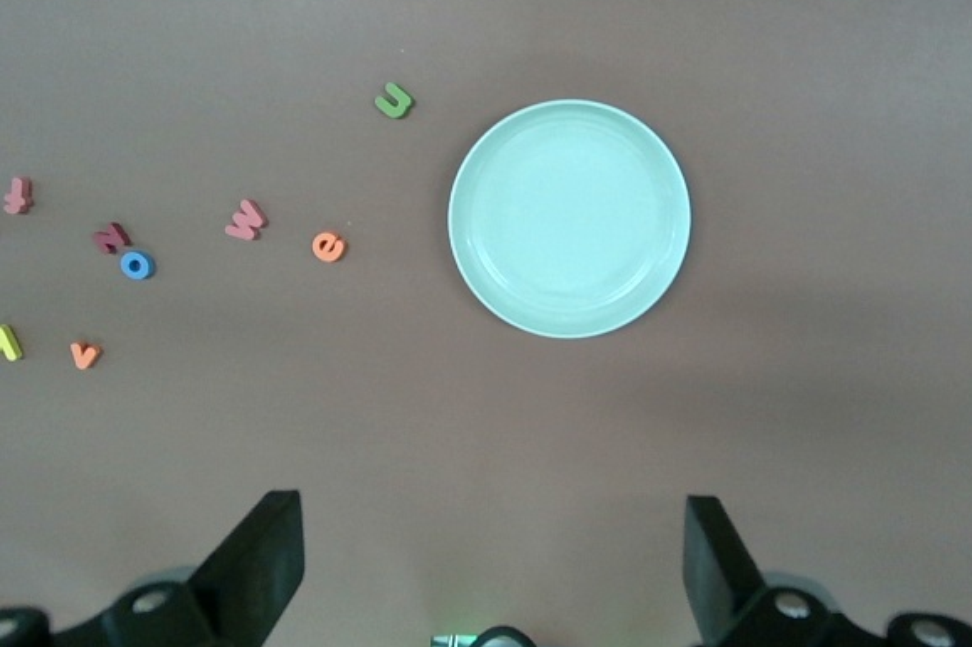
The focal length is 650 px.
The real-world width of the plate seen at (569, 210) is close to 19.7 centimeters.
